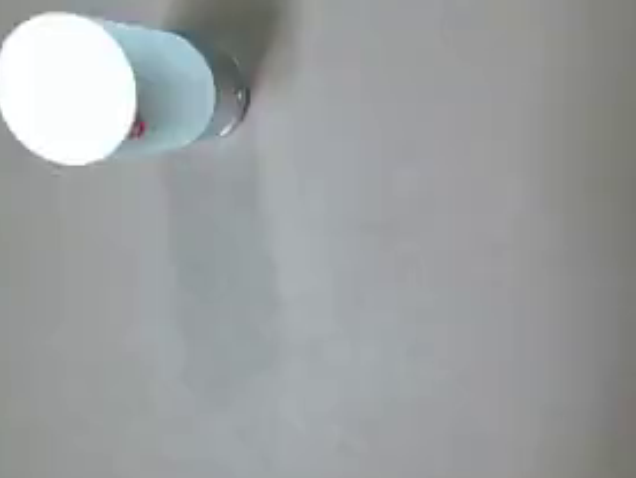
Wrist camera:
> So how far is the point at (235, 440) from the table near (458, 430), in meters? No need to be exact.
0.15 m
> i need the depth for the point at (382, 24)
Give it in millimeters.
537 mm
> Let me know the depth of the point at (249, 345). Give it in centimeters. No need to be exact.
58 cm
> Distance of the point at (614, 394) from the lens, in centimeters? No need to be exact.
54 cm
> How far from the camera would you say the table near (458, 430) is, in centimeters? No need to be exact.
57 cm
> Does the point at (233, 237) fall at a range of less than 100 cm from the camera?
yes
